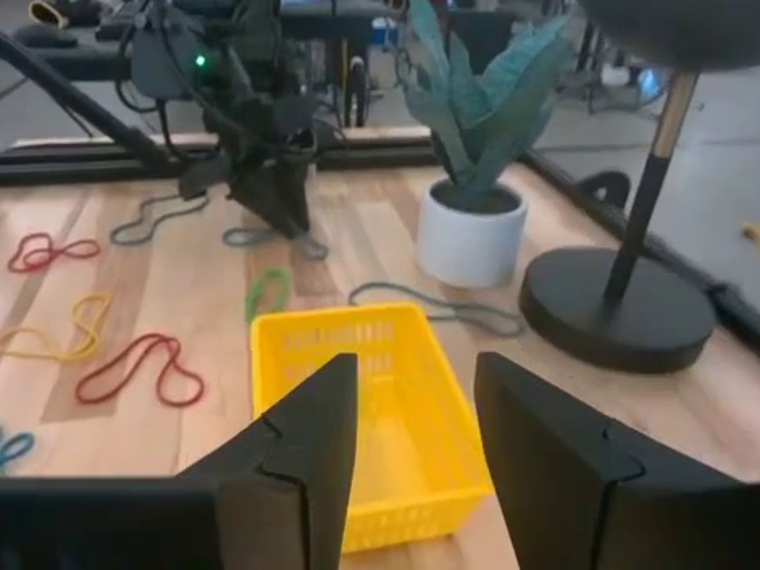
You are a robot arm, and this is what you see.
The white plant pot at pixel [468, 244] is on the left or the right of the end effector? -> Right.
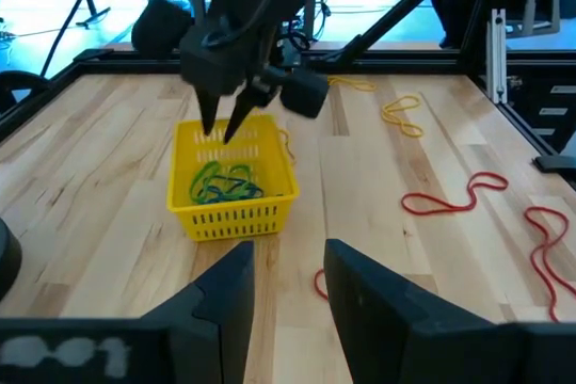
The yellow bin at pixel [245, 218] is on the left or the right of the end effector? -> Left.
